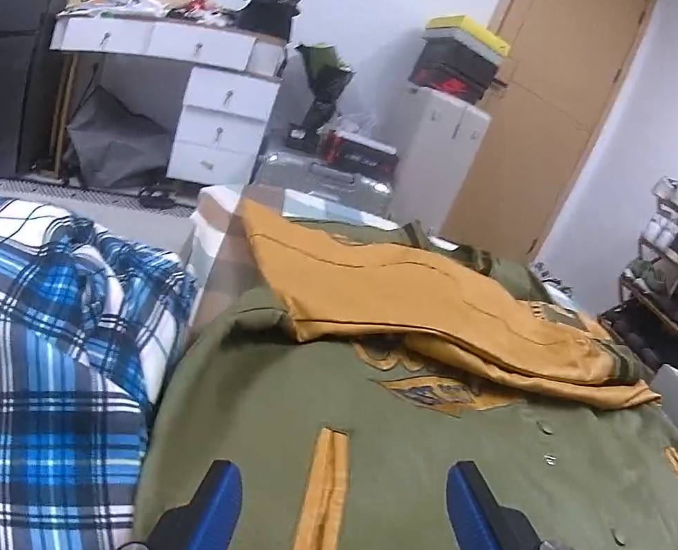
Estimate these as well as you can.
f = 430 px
Of the two, pixel (17, 468) and pixel (147, 42), the farther is pixel (147, 42).
Pixel (87, 385) is at a depth of 0.1 m.
Pixel (539, 419) is at a depth of 0.3 m.
As for pixel (496, 150) and pixel (438, 135), the farther away is pixel (496, 150).
From the lens, pixel (545, 175) is about 2.2 m away.
